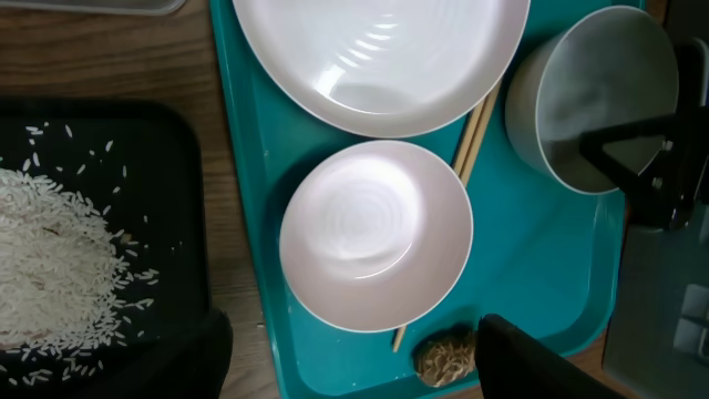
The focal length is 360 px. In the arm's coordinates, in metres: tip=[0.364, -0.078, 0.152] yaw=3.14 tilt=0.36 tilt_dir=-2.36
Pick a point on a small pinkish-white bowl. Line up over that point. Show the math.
Small pinkish-white bowl: pixel (374, 233)
Where the gripper would land: (298, 212)
Gap right in the image ≈ 0.055 m
Gap up in the image ≈ -0.022 m
Image right, in the arm's axes = (cos(yaw), sin(yaw)) = (cos(3.14), sin(3.14)) = (-1.000, 0.002)
Image up, in the arm's axes = (-sin(yaw), cos(yaw)) = (-0.002, -1.000)
Move = gap right * image right + gap up * image up = 0.055 * (-1.000, 0.002) + (-0.022) * (-0.002, -1.000) = (-0.055, 0.022) m
Target = tip + move = (0.364, -0.078) + (-0.055, 0.022) = (0.309, -0.056) m
Length of the move = sqrt((-0.055)^2 + 0.022^2) = 0.059 m
Already lined up (within 0.02 m)? 0.059 >= 0.02, so no
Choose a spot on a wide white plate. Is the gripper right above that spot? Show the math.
Wide white plate: pixel (382, 55)
Where the gripper would land: (298, 212)
Gap right in the image ≈ 0.058 m
Gap up in the image ≈ 0.096 m
Image right, in the arm's axes = (cos(yaw), sin(yaw)) = (cos(3.14), sin(3.14)) = (-1.000, 0.002)
Image up, in the arm's axes = (-sin(yaw), cos(yaw)) = (-0.002, -1.000)
Move = gap right * image right + gap up * image up = 0.058 * (-1.000, 0.002) + 0.096 * (-0.002, -1.000) = (-0.058, -0.096) m
Target = tip + move = (0.364, -0.078) + (-0.058, -0.096) = (0.306, -0.174) m
Length of the move = sqrt((-0.058)^2 + (-0.096)^2) = 0.112 m
Lined up (within 0.02 m)? 0.112 >= 0.02, so no
